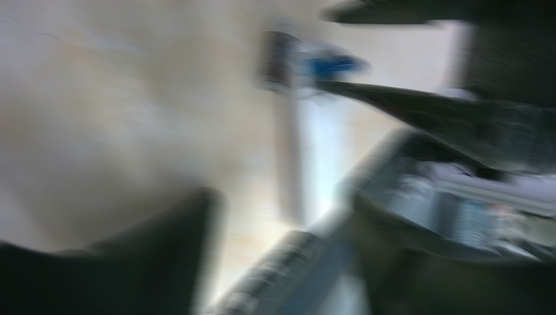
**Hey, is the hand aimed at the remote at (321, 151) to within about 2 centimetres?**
No

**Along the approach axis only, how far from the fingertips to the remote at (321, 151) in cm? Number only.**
5

